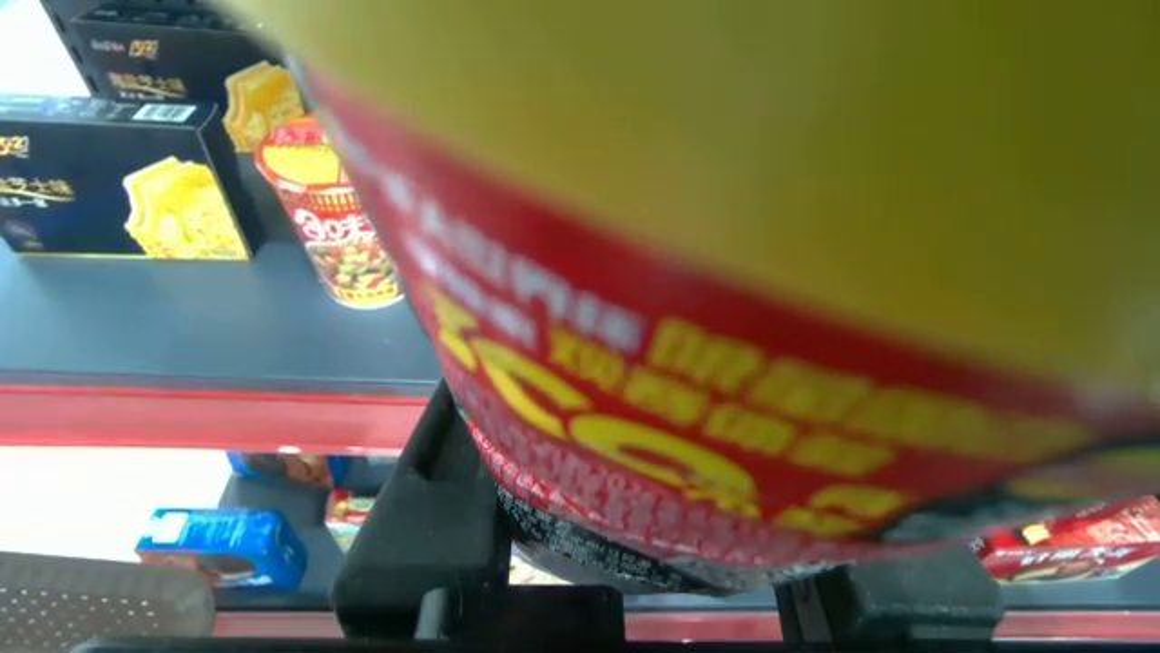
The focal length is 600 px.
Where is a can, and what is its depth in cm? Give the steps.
Position in the image: (296, 160)
Endpoints: (278, 127), (376, 307)
Apparent size = √((376 - 278)² + (307 - 127)²) = 205 px
True size ≈ 12.0 cm
Distance from the camera = focal length · true size / apparent size = 600 · 12.0 / 205 = 35.1 cm
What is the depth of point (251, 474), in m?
0.677
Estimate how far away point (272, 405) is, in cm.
35.3
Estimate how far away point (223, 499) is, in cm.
66.5
